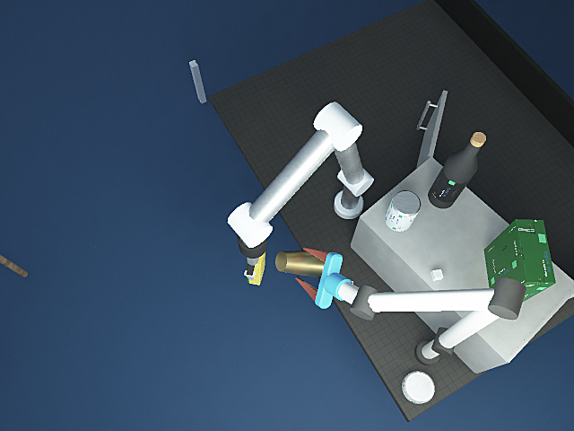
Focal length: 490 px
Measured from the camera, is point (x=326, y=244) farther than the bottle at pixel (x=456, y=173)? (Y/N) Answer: Y
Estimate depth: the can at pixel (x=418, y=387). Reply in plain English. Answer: Along the camera's viewing axis, the can at pixel (x=418, y=387) is 1.36m out.
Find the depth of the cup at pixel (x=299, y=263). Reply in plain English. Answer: The estimated depth of the cup at pixel (x=299, y=263) from the camera is 1.23m.
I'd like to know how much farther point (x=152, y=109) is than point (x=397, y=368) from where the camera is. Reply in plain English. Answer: Point (x=152, y=109) sits deeper in the scene than point (x=397, y=368), by 1.22m.
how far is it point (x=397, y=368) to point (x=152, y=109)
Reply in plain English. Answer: The distance from point (x=397, y=368) to point (x=152, y=109) is 1.89m.
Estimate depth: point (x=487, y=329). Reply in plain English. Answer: The camera depth at point (x=487, y=329) is 1.24m.
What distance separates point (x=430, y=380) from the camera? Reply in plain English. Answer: The camera depth at point (x=430, y=380) is 1.37m.
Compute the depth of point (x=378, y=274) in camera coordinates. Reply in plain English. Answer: The camera depth at point (x=378, y=274) is 1.53m.
